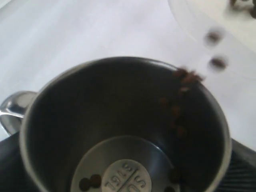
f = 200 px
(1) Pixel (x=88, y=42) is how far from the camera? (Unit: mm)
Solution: 471 mm
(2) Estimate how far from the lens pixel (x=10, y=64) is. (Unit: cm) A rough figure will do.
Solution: 48 cm
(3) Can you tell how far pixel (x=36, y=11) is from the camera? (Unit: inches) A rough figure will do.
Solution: 20 in
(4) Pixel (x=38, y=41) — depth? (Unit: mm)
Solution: 488 mm
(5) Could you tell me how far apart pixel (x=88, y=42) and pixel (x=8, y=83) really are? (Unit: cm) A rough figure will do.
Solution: 21 cm
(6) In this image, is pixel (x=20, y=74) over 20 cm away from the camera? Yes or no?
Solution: yes
